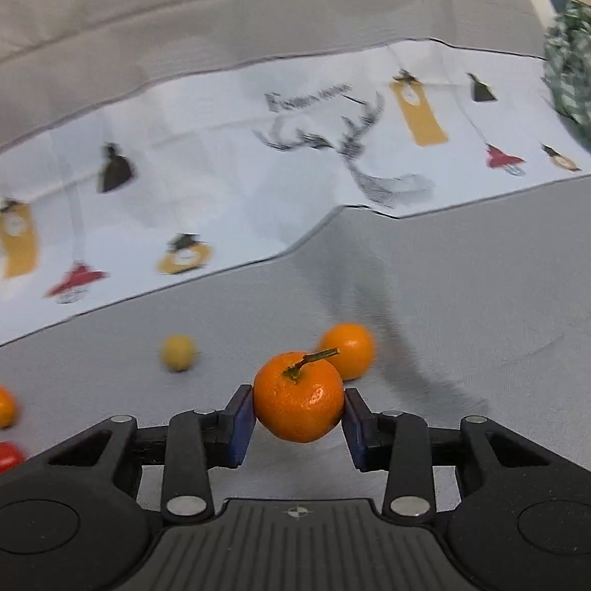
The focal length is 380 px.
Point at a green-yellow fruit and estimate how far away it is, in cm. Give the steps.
Pixel: (177, 355)
Edges: (172, 371), (184, 334)
Size in the image = sqrt((184 - 172)**2 + (371 - 334)**2) = 39 px
Real size ~ 2.9 cm
Depth = focal length * real size / size in the image = 380 * 2.9 / 39 = 28.3 cm
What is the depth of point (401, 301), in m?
0.280
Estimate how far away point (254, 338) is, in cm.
29.3
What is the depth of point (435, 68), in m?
0.503
